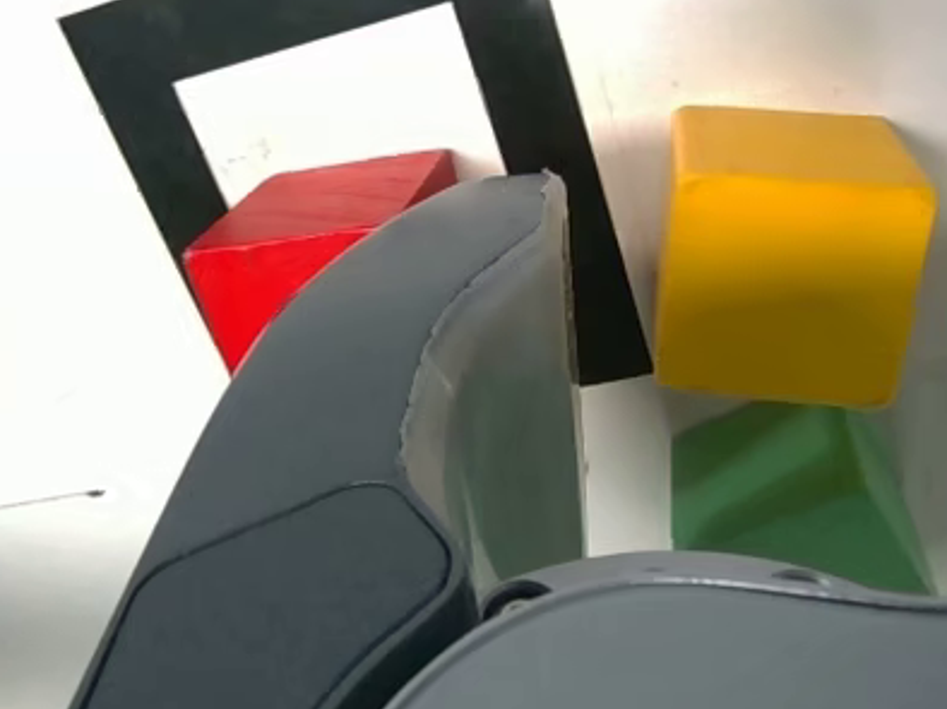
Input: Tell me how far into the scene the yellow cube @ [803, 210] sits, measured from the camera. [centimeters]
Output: 14.2 centimeters
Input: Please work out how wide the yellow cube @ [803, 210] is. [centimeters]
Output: 3.9 centimeters
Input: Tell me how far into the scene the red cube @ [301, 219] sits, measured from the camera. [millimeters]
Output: 168 millimeters
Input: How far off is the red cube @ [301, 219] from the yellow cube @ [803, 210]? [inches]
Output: 3.4 inches
